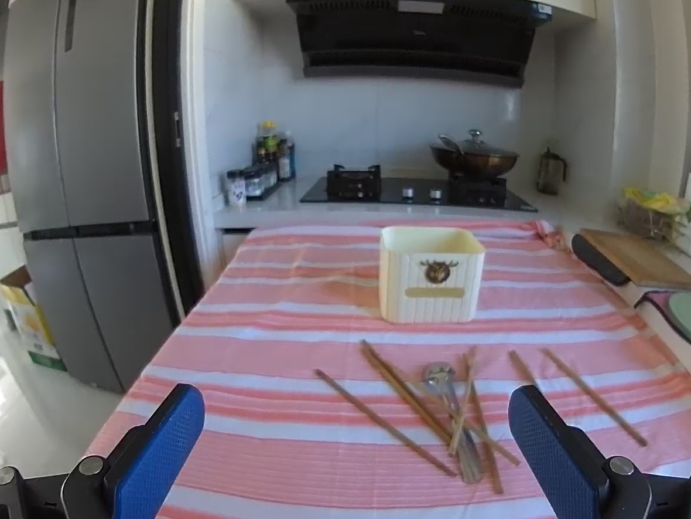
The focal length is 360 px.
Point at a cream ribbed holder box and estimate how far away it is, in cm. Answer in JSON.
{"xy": [428, 268], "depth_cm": 54.5}
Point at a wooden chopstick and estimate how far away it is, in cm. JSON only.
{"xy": [405, 440], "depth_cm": 37.6}
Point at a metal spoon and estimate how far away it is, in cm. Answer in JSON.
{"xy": [438, 376], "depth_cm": 47.0}
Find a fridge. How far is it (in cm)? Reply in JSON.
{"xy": [80, 172], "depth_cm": 92.1}
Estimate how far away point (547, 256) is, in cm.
85.0
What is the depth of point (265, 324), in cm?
58.7
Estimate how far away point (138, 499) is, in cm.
6.3
